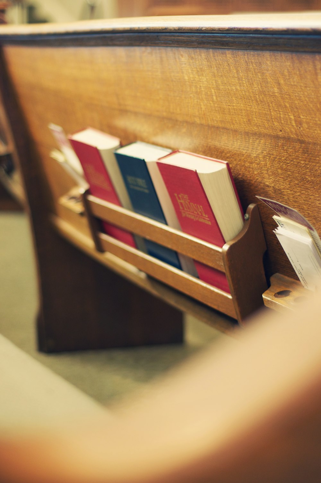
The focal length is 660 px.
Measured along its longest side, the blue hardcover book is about 20.8 cm.
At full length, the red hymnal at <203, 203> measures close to 21.2 cm.
